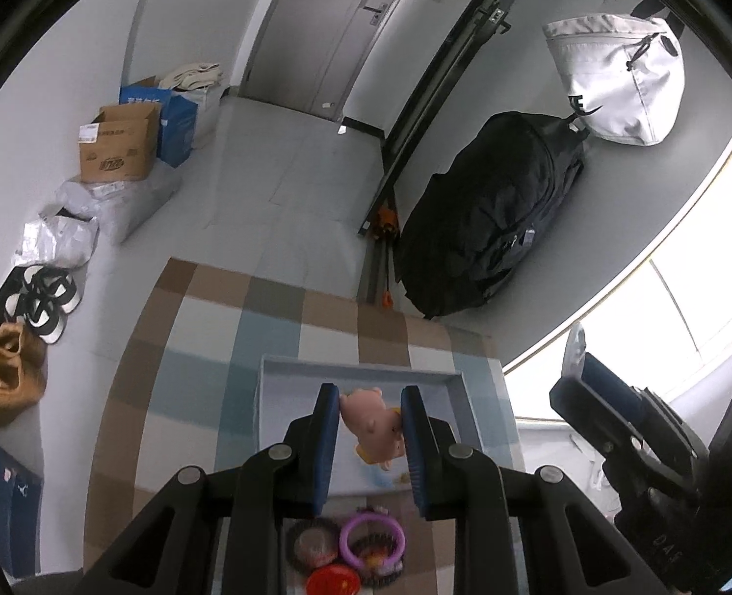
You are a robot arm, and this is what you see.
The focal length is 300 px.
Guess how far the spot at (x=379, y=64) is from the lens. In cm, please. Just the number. 173.5
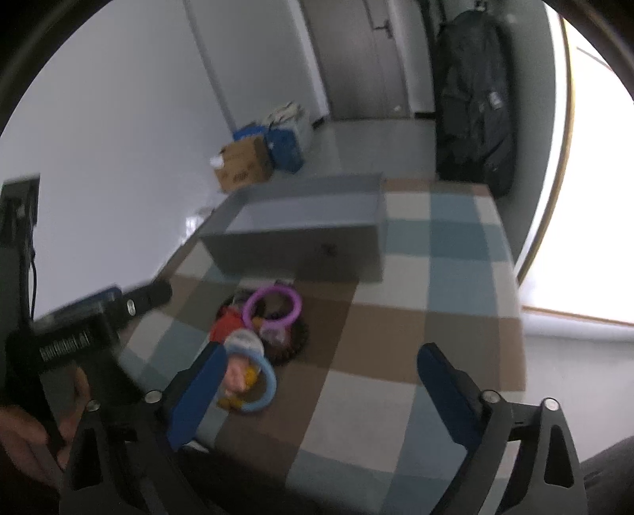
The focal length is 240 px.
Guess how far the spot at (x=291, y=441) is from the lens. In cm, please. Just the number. 13.6
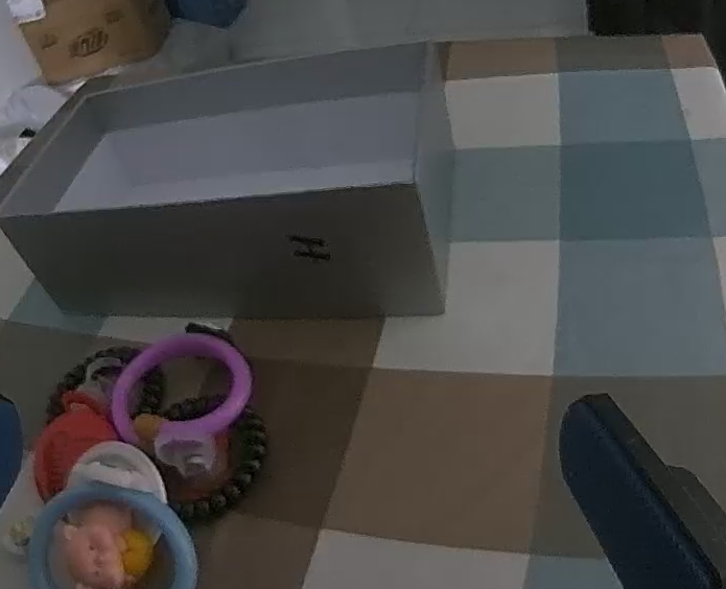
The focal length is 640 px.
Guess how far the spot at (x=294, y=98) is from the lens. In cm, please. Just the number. 28.5
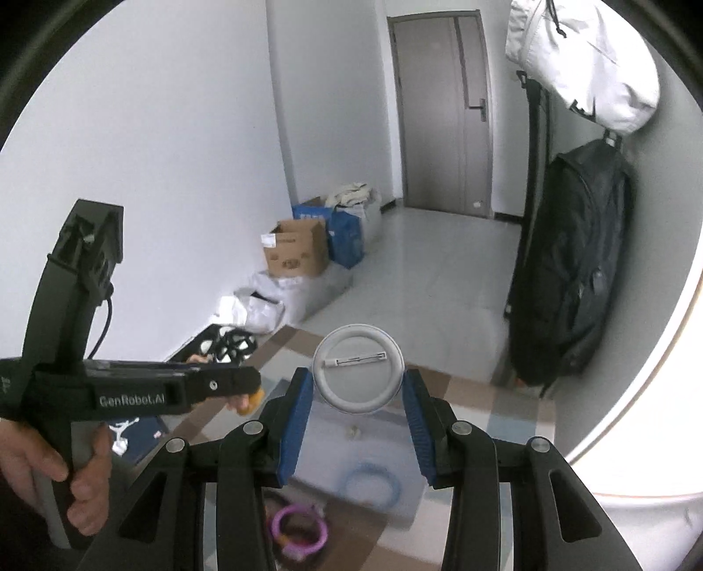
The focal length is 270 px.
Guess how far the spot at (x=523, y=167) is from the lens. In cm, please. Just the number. 171.5
